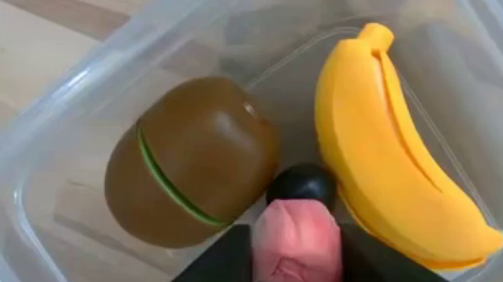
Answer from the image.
Q: Does a push to the right in the image carry the brown kiwi-like ball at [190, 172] away from or toward the yellow banana?
A: toward
Q: If objects are stored in an array ordered by image column, with index 0 at the left, which gets index 0: the brown kiwi-like ball or the yellow banana?
A: the brown kiwi-like ball
